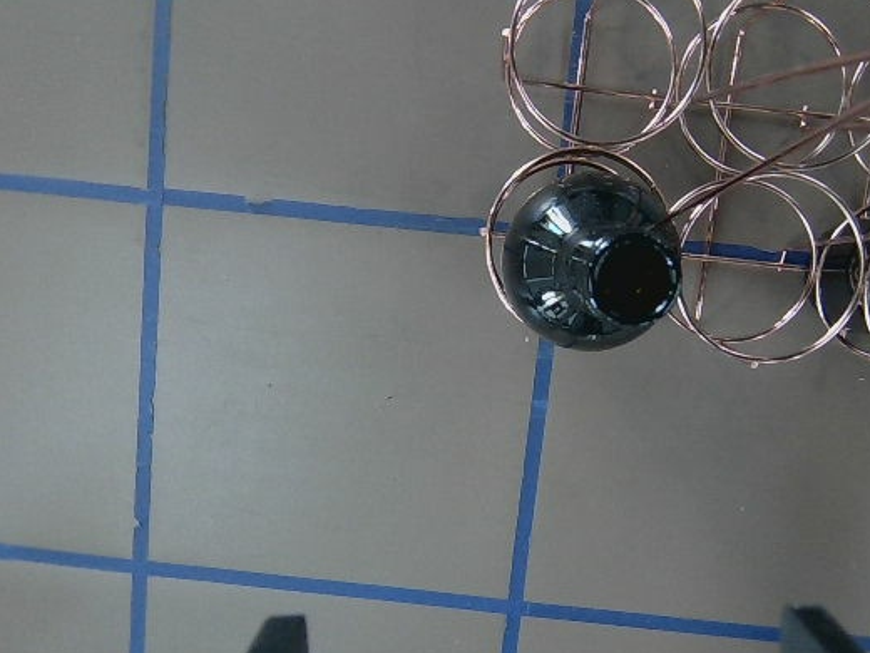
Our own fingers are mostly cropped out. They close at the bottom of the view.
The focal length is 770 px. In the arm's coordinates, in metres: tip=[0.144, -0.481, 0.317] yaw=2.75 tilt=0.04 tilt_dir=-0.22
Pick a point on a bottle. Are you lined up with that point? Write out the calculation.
Bottle: pixel (591, 248)
Going straight down, the gripper lands at: (522, 384)
Error right in the picture ~ 0.017 m
Error up in the picture ~ 0.079 m
Picture right, in the arm's axes = (cos(yaw), sin(yaw)) = (cos(2.75), sin(2.75)) = (-0.924, 0.382)
Picture up, in the arm's axes = (-sin(yaw), cos(yaw)) = (-0.382, -0.924)
Move = error right * picture right + error up * picture up = 0.017 * (-0.924, 0.382) + 0.079 * (-0.382, -0.924) = (-0.046, -0.067) m
Goal = tip + move = (0.144, -0.481) + (-0.046, -0.067) = (0.098, -0.548) m
Distance to move = sqrt((-0.046)**2 + (-0.067)**2) = 0.081 m
Lined up (within 0.02 m)? 0.081 >= 0.02, so no
